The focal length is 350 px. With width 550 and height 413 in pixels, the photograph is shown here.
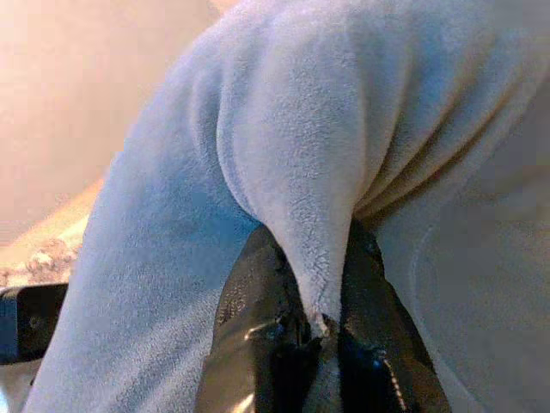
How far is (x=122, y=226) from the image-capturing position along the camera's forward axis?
108 mm

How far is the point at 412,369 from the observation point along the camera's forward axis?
0.056 m

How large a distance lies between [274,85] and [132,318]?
7.1cm

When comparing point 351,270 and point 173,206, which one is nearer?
point 351,270

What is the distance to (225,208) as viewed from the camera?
10.2 centimetres

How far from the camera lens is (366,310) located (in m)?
0.061

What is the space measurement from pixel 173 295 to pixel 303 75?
66 millimetres

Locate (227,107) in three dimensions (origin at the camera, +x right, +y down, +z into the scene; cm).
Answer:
(-1.3, -2.6, 9.6)

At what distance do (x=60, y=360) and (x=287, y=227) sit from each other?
79mm

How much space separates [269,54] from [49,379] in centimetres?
10.7

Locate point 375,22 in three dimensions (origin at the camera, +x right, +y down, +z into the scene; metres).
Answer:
(0.025, -0.044, 0.085)

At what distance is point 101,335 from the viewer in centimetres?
9.4

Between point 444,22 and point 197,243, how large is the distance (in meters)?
0.089

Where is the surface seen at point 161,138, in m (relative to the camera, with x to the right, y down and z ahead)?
(-0.037, -0.022, 0.116)

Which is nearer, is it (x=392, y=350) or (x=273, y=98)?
(x=392, y=350)

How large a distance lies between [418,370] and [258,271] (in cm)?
3.2

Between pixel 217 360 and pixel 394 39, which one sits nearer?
pixel 217 360

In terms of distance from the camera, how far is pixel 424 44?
87mm

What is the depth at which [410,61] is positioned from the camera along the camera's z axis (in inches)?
3.37

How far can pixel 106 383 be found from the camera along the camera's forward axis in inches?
3.43

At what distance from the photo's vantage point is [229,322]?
6.3cm
